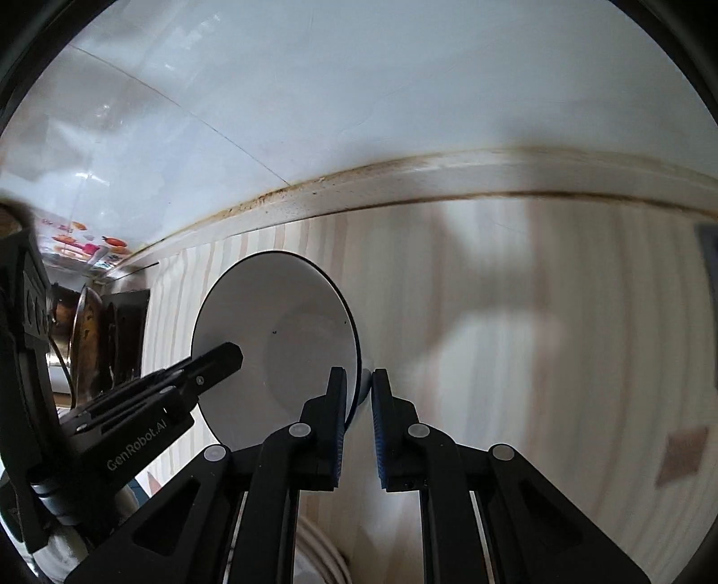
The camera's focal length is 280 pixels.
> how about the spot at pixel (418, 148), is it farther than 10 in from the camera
No.
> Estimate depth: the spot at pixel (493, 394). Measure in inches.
Around 7.0 in.
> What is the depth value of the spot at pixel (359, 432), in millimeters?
Around 218 mm.
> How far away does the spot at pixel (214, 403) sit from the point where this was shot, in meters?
Around 0.142 m.
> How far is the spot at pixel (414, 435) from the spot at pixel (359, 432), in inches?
Around 6.4 in.
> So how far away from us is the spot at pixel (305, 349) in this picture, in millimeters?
Around 174 mm.
